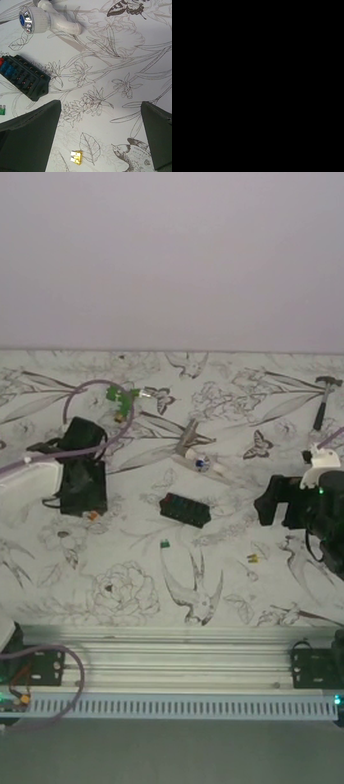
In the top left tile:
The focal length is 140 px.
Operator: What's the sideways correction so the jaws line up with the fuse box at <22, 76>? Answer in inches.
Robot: I'd say 5.2 inches left.
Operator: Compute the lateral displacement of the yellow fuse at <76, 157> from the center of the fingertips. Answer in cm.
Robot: Something like 3.6 centimeters left.
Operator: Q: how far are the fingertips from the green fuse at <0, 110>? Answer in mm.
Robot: Estimated at 235 millimeters.
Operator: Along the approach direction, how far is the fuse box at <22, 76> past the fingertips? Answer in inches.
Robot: Estimated 3.3 inches.
